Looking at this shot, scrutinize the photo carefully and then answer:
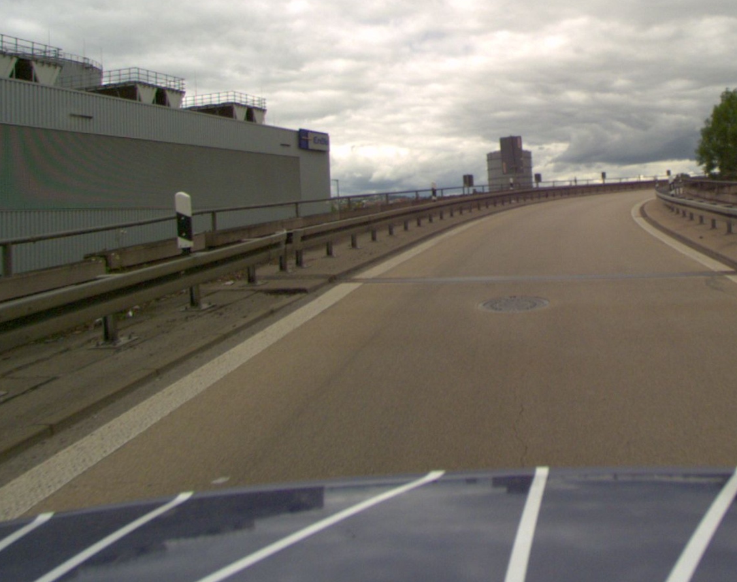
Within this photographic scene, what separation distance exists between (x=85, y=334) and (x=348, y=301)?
3440 mm

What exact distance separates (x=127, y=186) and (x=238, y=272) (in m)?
42.7

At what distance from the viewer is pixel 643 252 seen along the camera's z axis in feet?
37.3

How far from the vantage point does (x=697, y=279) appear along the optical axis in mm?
8080

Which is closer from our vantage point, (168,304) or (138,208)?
(168,304)

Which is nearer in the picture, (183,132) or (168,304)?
(168,304)

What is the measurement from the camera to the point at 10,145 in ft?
134

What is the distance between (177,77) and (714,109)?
41.9 m

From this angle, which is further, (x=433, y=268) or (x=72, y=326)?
(x=433, y=268)

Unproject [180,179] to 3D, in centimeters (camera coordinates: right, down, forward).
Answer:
(-1359, -879, 5110)

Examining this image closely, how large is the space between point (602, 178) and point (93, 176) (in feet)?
115

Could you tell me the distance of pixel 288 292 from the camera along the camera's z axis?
8.91 m

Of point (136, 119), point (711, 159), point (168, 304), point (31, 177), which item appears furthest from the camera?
point (136, 119)

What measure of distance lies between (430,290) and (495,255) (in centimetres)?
366

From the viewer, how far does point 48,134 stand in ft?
139

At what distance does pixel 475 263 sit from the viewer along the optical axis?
35.9ft

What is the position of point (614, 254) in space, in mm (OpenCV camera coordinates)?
(4989, -606, 11447)

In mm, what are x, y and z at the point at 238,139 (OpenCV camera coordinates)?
(-10737, -13399, 56110)

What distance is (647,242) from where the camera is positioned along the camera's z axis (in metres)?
12.9

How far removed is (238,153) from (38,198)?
56.6ft

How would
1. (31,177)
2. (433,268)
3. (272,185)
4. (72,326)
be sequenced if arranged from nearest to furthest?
(72,326)
(433,268)
(31,177)
(272,185)

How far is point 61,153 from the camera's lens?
142 feet

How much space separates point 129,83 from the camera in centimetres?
4931
